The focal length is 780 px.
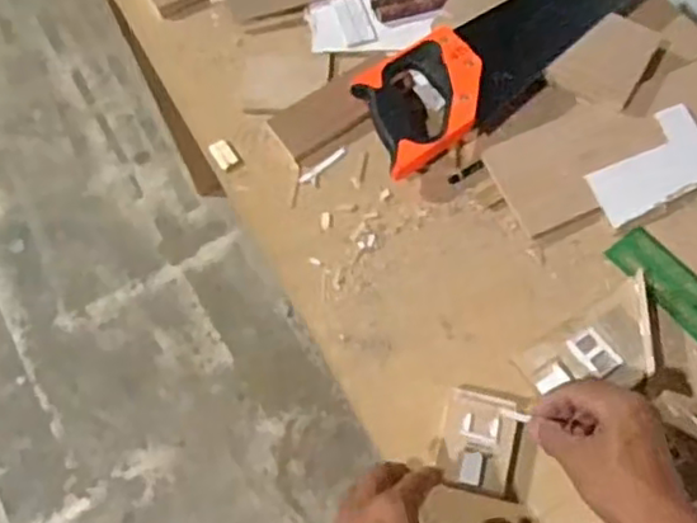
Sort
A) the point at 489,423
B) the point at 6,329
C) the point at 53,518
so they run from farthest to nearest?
the point at 6,329 > the point at 53,518 > the point at 489,423

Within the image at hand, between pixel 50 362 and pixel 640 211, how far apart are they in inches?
51.89

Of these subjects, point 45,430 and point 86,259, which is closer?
point 45,430

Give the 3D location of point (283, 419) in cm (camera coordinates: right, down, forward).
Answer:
(-12.4, 30.6, 154.8)

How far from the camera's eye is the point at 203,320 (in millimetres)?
1675

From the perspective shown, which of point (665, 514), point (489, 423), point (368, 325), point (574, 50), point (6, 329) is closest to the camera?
point (665, 514)

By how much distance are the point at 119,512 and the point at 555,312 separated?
1.09 meters

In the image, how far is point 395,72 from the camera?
2.641 feet

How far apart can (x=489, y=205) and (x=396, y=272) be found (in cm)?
11.5

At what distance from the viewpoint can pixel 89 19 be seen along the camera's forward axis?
2.07m

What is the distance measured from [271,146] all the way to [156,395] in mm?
933

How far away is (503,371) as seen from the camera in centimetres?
70.2

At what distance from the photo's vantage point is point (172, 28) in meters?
0.91

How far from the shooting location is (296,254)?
75.6cm

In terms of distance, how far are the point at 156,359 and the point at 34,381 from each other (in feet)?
0.82

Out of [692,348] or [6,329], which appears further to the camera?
[6,329]

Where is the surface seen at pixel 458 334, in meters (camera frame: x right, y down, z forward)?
(0.102, 0.067, 0.721)

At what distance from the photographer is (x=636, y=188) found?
0.75 m

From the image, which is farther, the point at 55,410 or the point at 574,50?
the point at 55,410

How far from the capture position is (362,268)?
74.5 centimetres

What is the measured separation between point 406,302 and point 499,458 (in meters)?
0.17

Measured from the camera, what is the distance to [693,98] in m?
0.79

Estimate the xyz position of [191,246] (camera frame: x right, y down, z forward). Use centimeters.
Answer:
(-34.5, -3.3, 175.2)
